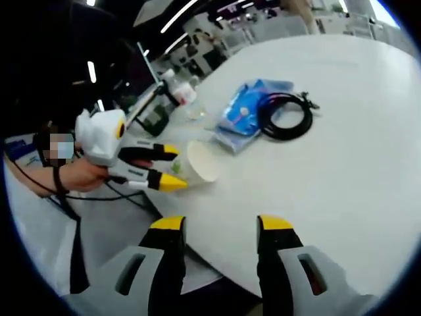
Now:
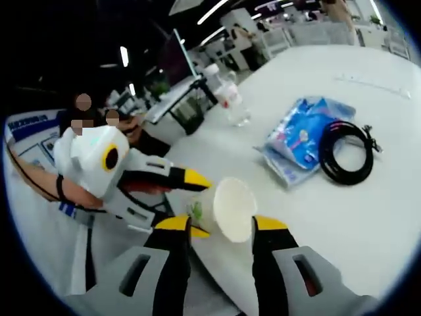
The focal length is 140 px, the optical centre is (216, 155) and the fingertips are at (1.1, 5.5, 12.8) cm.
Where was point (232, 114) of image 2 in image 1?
[190, 109]
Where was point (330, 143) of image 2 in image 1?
[267, 112]
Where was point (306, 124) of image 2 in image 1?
[245, 102]
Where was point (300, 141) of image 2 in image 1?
[241, 115]
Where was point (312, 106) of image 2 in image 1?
[250, 87]
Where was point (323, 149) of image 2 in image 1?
[262, 117]
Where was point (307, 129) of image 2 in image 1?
[247, 106]
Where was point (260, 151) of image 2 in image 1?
[211, 131]
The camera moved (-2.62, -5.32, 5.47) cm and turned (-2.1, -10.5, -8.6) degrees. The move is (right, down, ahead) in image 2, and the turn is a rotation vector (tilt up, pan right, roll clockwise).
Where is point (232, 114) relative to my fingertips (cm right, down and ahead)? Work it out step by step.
Same point in image 1: (190, 109)
Lens distortion: too large to triangulate
Estimated depth: about 34.0 cm
Right of the camera: about 4.0 cm
Down from the camera: about -10.3 cm
Offset = (right, down, depth) - fingertips = (4.0, -10.3, 34.0) - (1.1, 5.5, 12.8) = (2.9, -15.8, 21.2) cm
Would closing now pinch that exact spot? no
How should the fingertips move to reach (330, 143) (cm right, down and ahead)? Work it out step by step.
Same point in image 1: (267, 112)
Lens distortion: noticeable, but triangulation still works here
Corrected for the turn = (267, 112) rotated by (2.1, 10.5, 8.6) degrees = (306, 113)
Shift in y = 113 - 143 = -30 px
Pixels from centre = 113 - 155 = -42 px
Depth = (focal length * move down - pixels from centre * move ahead) / shift = (140 * (-5.32) - (-42) * 5.47) / (-30) = (-744.8 - (-229.74)) / (-30) = -515.06 / (-30) = 17.2 cm
Right of the camera: about 18.7 cm
Down from the camera: about -1.8 cm
Offset = (right, down, depth) - fingertips = (18.7, -1.8, 17.2) - (1.1, 5.5, 12.8) = (17.6, -7.3, 4.4) cm
Would closing now pinch that exact spot? no
